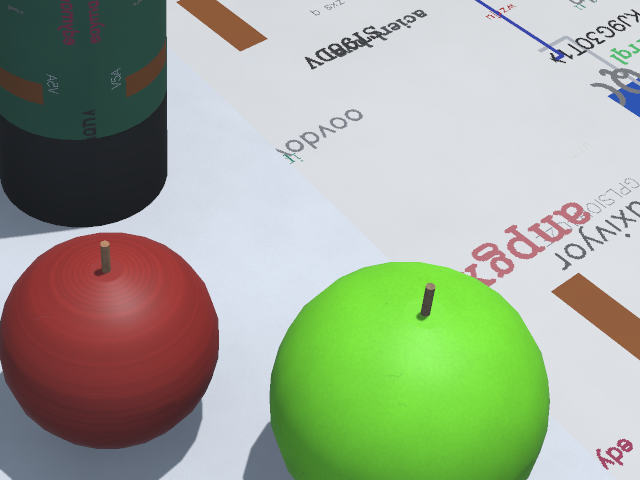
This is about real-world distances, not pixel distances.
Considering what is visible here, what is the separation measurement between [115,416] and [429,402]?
8.8 cm

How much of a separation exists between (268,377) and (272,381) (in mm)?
54

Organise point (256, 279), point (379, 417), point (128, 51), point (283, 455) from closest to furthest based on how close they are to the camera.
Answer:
1. point (379, 417)
2. point (283, 455)
3. point (128, 51)
4. point (256, 279)

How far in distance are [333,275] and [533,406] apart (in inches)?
4.72

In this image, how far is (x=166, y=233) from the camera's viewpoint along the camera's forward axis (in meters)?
0.46

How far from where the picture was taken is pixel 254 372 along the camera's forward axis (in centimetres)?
41.5

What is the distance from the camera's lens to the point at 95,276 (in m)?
0.36

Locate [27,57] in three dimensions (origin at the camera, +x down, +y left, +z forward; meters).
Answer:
(-0.056, 0.090, 0.405)

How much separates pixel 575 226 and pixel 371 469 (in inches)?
6.90

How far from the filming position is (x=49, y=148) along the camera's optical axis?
1.410ft

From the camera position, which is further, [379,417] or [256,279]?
[256,279]

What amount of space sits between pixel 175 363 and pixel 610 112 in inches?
9.51

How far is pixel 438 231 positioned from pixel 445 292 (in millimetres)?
121

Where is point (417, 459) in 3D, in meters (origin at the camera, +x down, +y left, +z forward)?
(0.055, -0.024, 0.329)

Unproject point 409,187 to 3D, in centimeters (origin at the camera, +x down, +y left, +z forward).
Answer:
(-1.9, -3.3, 48.3)

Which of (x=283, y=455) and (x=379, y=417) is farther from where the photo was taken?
(x=283, y=455)

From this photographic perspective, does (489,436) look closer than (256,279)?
Yes

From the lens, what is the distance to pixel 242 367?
1.365 ft

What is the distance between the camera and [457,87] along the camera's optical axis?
0.53 metres

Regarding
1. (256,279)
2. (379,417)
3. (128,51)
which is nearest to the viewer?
(379,417)

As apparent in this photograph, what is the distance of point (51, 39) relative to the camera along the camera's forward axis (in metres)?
0.40

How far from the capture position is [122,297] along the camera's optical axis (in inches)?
14.03

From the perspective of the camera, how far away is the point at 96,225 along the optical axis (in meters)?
0.46
